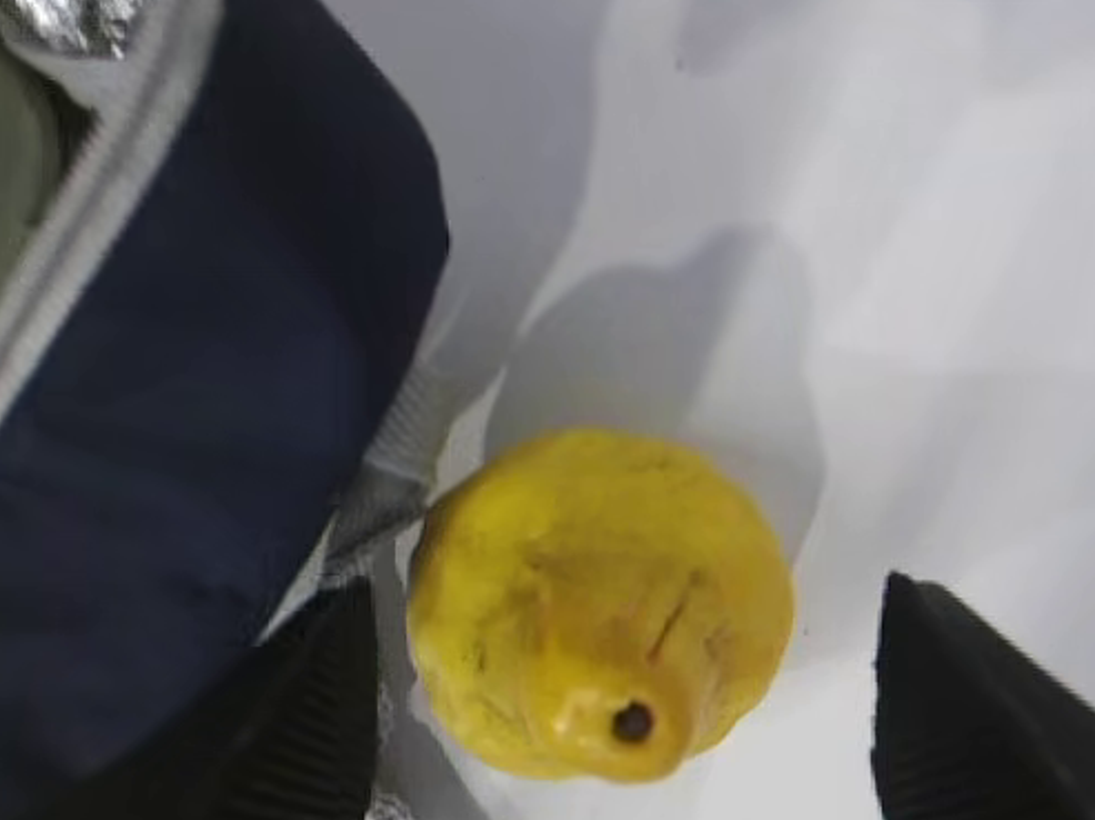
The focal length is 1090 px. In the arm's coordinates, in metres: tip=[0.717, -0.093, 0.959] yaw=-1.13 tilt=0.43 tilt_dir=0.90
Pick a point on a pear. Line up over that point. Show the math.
Pear: at (598, 601)
Spot straight below the gripper: (707, 533)
Gap right in the picture ≈ -0.017 m
Gap up in the picture ≈ -0.008 m
Picture right, in the arm's axes = (cos(yaw), sin(yaw)) = (cos(-1.13), sin(-1.13)) = (0.427, -0.904)
Picture up, in the arm's axes = (-sin(yaw), cos(yaw)) = (0.904, 0.427)
Move = gap right × picture right + gap up × picture up = -0.017 × (0.427, -0.904) + (-0.008) × (0.904, 0.427) = (-0.014, 0.012) m
Target = tip + move = (0.717, -0.093) + (-0.014, 0.012) = (0.703, -0.081) m
Length of the move = √((-0.014)² + 0.012²) = 0.018 m
Lined up before moving (within 0.02 m)? 0.018 < 0.02, so yes
